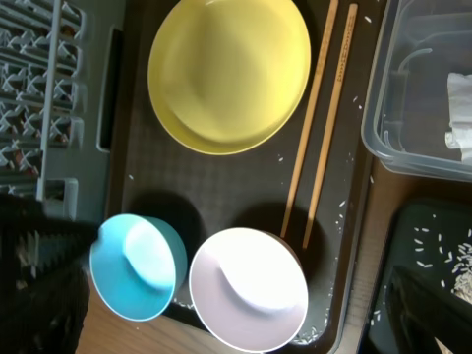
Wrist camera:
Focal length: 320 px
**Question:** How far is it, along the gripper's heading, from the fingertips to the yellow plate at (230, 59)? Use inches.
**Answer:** The axial distance from the jaws to the yellow plate at (230, 59) is 11.8 in.

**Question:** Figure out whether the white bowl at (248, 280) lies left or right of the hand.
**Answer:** Relative to the gripper, the white bowl at (248, 280) is on the right.

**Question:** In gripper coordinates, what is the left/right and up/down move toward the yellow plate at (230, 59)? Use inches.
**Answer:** Aligning the claw with the yellow plate at (230, 59) in the gripper frame takes 0.2 in left and 1.6 in up.

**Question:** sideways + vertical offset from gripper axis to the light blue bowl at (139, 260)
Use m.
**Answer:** The in-plane displacement from the gripper axis to the light blue bowl at (139, 260) amounts to 0.121 m left and 0.193 m down.

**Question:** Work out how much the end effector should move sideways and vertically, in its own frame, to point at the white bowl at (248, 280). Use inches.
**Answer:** The sideways and vertical offset from the gripper's axis to the white bowl at (248, 280) is 0.6 in right and 6.7 in down.

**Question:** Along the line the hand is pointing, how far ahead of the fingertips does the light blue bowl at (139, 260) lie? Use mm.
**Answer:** Moving straight along its axis, the tool tip reaches the level of the light blue bowl at (139, 260) after 249 mm.

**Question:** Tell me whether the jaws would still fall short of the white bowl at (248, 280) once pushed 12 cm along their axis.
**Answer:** yes

